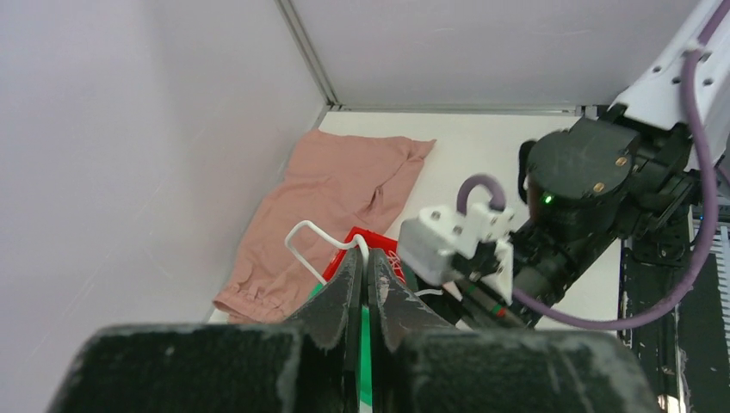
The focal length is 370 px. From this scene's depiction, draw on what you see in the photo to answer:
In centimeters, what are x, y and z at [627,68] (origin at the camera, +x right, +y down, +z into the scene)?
(51.2, -27.7, 73.3)

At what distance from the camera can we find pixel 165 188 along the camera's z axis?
26.54 inches

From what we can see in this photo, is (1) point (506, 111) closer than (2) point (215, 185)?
No

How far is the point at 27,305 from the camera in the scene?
0.51m

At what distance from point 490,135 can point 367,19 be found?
38.2cm

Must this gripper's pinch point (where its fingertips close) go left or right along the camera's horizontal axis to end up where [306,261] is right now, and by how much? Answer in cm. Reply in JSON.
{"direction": "left", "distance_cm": 11.5}

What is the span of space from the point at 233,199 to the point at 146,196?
0.633 feet

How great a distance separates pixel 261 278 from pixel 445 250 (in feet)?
1.98

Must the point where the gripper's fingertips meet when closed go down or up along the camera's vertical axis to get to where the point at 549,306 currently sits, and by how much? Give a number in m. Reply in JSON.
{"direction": "down", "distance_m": 0.055}

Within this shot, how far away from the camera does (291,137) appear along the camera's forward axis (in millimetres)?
965

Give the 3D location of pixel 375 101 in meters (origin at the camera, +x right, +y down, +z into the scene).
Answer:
(0.013, -0.298, 1.041)

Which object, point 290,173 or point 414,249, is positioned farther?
point 290,173

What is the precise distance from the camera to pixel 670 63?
28.6 cm

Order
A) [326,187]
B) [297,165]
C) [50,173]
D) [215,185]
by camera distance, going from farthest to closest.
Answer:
1. [297,165]
2. [326,187]
3. [215,185]
4. [50,173]

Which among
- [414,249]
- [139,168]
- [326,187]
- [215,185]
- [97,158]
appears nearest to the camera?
[414,249]

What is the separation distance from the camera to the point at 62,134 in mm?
528

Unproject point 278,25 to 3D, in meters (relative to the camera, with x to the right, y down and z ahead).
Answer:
(-0.220, -0.433, 0.880)

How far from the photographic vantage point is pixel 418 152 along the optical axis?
0.82m

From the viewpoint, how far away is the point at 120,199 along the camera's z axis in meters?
0.61

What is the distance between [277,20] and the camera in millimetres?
874

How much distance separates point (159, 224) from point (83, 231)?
0.401ft

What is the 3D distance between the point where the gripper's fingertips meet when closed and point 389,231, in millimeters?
596

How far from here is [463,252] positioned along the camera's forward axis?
0.20 m

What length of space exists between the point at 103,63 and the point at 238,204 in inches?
14.13

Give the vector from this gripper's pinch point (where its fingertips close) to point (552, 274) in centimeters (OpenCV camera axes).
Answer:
(13.3, 3.0, 11.8)

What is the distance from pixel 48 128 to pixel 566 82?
93.3cm
